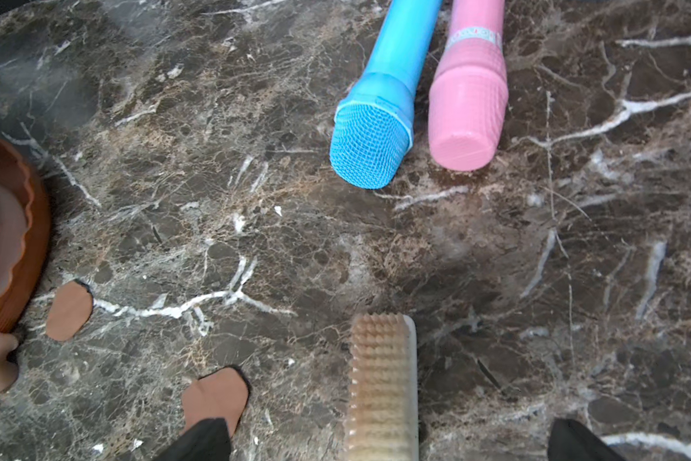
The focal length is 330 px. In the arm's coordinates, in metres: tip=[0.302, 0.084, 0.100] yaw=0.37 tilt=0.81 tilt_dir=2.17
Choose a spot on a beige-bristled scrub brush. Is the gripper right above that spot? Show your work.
Beige-bristled scrub brush: at (381, 399)
Spot straight below the gripper: (424, 399)
Gap right in the picture: about -0.024 m
Gap up in the picture: about 0.000 m
Picture right, in the arm's axes = (cos(yaw), sin(yaw)) = (cos(0.37), sin(0.37)) = (0.932, 0.362)
Picture up, in the arm's axes = (-sin(yaw), cos(yaw)) = (-0.362, 0.932)
Move = gap right * picture right + gap up * picture up = -0.024 * (0.932, 0.362) + 0.000 * (-0.362, 0.932) = (-0.022, -0.009) m
Goal = tip + move = (0.302, 0.084) + (-0.022, -0.009) = (0.280, 0.075) m
Length of the move = sqrt((-0.022)^2 + (-0.009)^2) = 0.024 m
Lined up (within 0.02 m)? 0.024 >= 0.02, so no
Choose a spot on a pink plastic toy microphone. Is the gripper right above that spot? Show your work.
Pink plastic toy microphone: at (473, 56)
Spot straight below the gripper: (424, 399)
Gap right in the picture: about 0.037 m
Gap up in the picture: about 0.167 m
Picture right, in the arm's axes = (cos(yaw), sin(yaw)) = (cos(0.37), sin(0.37)) = (0.932, 0.362)
Picture up, in the arm's axes = (-sin(yaw), cos(yaw)) = (-0.362, 0.932)
Move = gap right * picture right + gap up * picture up = 0.037 * (0.932, 0.362) + 0.167 * (-0.362, 0.932) = (-0.026, 0.169) m
Goal = tip + move = (0.302, 0.084) + (-0.026, 0.169) = (0.276, 0.253) m
Length of the move = sqrt((-0.026)^2 + 0.169^2) = 0.171 m
Lined up (within 0.02 m)? 0.171 >= 0.02, so no
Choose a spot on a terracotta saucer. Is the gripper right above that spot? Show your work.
Terracotta saucer: at (28, 247)
Spot straight below the gripper: (424, 399)
Gap right in the picture: about -0.296 m
Gap up in the picture: about 0.092 m
Picture right, in the arm's axes = (cos(yaw), sin(yaw)) = (cos(0.37), sin(0.37)) = (0.932, 0.362)
Picture up, in the arm's axes = (-sin(yaw), cos(yaw)) = (-0.362, 0.932)
Move = gap right * picture right + gap up * picture up = -0.296 * (0.932, 0.362) + 0.092 * (-0.362, 0.932) = (-0.309, -0.021) m
Goal = tip + move = (0.302, 0.084) + (-0.309, -0.021) = (-0.007, 0.063) m
Length of the move = sqrt((-0.309)^2 + (-0.021)^2) = 0.310 m
Lined up (within 0.02 m)? 0.310 >= 0.02, so no
